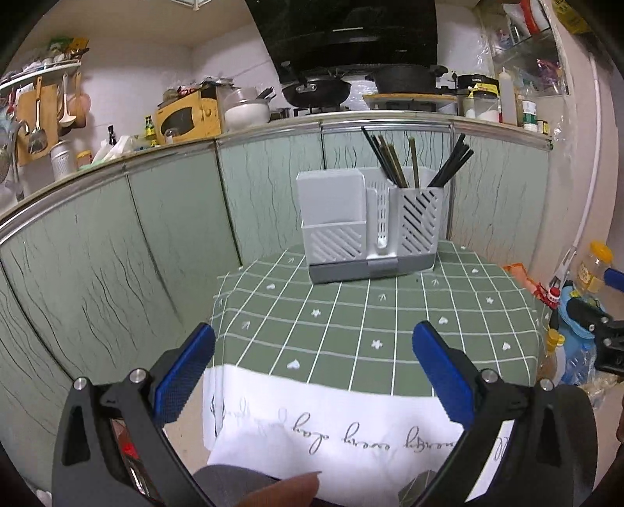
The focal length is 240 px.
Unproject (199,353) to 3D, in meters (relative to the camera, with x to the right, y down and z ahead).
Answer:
(-0.049, 0.041, 0.089)

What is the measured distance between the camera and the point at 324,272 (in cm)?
41.1

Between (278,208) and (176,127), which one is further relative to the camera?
(176,127)

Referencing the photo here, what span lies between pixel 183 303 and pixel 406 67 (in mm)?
1283

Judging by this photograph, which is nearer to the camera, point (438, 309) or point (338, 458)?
point (338, 458)

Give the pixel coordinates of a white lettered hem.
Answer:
[351,416]

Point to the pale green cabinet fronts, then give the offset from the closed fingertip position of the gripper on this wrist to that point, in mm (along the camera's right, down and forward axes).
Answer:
(117, 242), offset (-543, -82, 373)

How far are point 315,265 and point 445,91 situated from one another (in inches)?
37.42

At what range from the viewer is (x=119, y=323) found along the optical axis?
19.77 inches

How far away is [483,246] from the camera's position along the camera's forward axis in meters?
0.745

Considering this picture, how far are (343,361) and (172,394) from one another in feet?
0.793

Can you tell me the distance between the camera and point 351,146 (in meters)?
0.743

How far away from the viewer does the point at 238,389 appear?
0.817 feet

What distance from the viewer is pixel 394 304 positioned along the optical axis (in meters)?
0.358

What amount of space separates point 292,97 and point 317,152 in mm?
378

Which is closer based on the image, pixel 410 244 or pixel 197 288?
pixel 410 244

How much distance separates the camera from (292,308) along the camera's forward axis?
37.6cm

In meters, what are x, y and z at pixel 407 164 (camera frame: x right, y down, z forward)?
(0.320, -0.318, 0.718)

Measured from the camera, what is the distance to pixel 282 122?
29.98 inches
